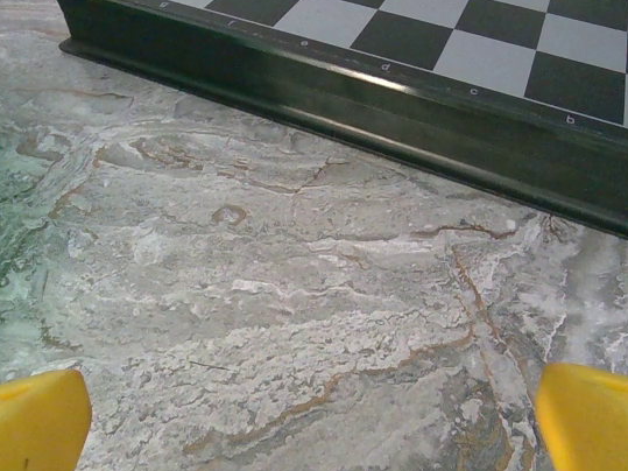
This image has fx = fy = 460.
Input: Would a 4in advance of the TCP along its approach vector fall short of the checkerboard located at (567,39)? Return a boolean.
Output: true
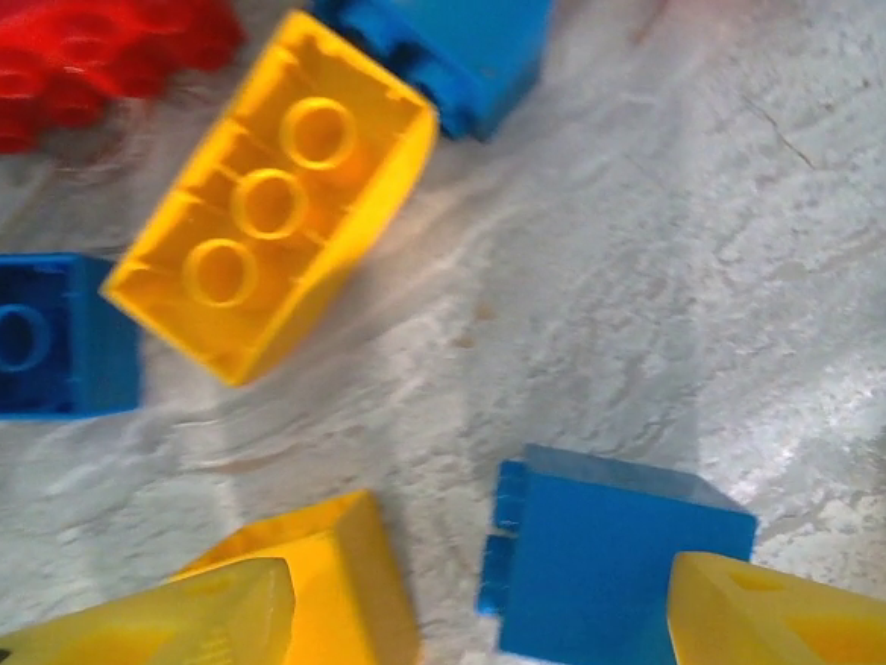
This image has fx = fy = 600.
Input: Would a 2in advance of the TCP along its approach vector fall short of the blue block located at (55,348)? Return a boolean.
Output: false
